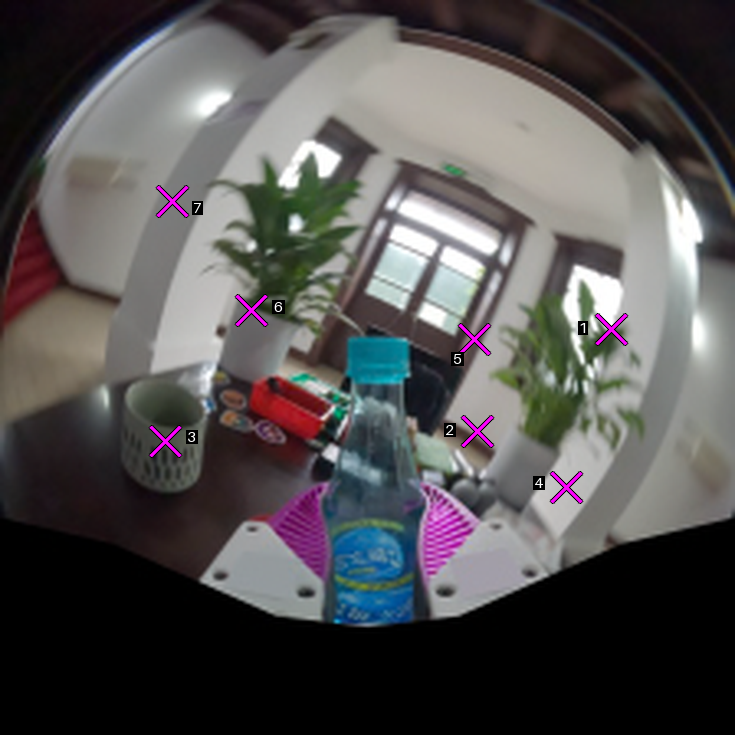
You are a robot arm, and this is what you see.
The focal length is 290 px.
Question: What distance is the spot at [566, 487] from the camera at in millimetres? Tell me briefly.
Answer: Maybe 1042 millimeters.

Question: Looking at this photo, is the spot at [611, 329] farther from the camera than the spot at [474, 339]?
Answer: No

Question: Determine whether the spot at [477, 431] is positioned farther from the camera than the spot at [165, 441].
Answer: Yes

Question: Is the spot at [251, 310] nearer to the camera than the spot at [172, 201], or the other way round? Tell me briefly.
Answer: The spot at [251, 310].

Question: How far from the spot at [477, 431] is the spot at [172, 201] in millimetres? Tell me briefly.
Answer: About 3710 millimeters.

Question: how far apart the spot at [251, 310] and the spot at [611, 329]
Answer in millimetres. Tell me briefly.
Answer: 791 millimeters

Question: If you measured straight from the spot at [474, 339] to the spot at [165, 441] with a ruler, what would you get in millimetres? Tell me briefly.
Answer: Approximately 3378 millimeters.

